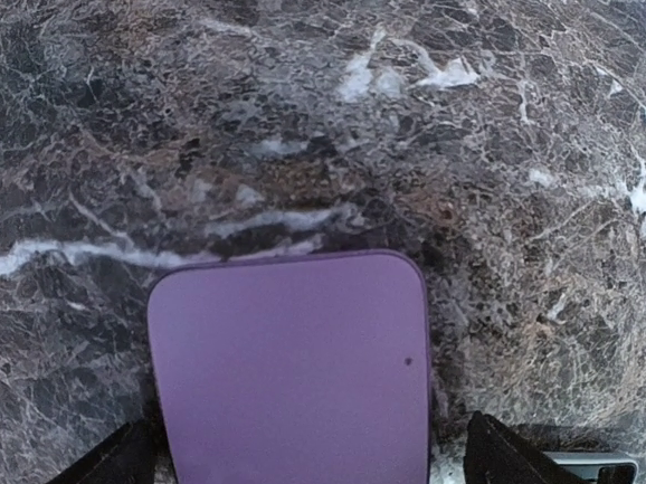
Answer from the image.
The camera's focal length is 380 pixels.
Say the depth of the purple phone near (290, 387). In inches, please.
3.5 in
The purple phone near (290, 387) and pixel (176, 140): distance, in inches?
2.8 in
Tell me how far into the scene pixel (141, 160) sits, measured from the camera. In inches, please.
3.7 in
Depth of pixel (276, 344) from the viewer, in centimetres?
8.9 cm
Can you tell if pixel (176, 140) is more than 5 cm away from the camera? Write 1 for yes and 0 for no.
1
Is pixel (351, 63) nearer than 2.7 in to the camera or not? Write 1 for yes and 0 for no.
0
